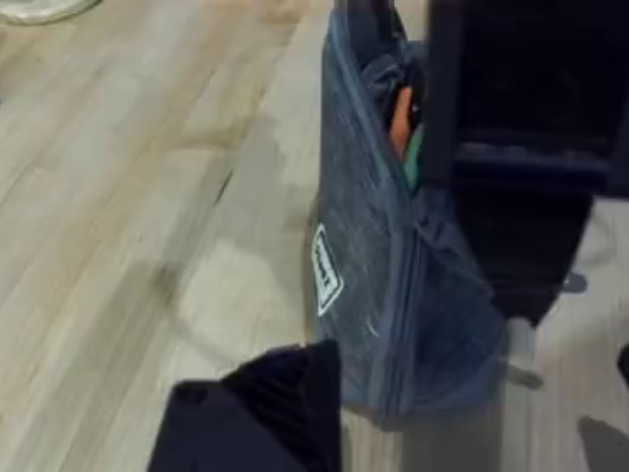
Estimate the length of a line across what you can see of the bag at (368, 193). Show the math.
True size ≈ 15.9 cm
Opposite edges: (324, 51), (436, 408)
Size in the image = √((436 − 324)² + (408 − 51)²) = 374 px
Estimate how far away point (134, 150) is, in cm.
39.5
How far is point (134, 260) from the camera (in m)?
0.337
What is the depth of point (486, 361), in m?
0.256
